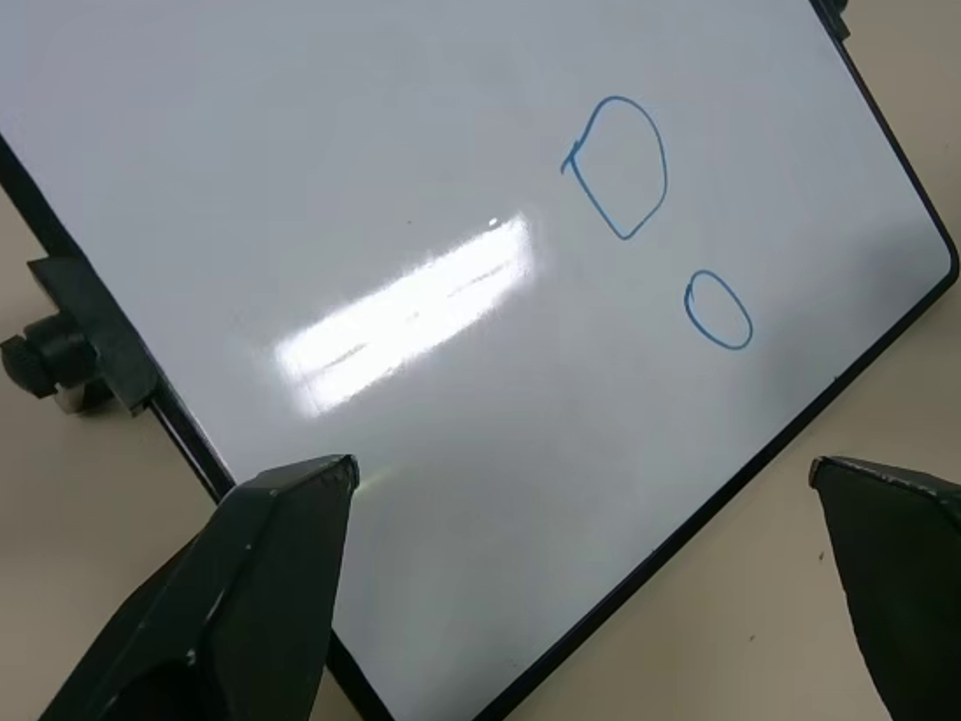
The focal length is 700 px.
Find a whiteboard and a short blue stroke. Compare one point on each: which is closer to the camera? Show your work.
Whiteboard: pixel (541, 255), depth ≈ 19.0 cm
Short blue stroke: pixel (611, 100), depth ≈ 21.2 cm
Comparison: 19.0 < 21.2
Closer: whiteboard
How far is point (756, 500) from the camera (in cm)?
20.9
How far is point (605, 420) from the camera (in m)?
0.190
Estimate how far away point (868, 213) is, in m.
0.264
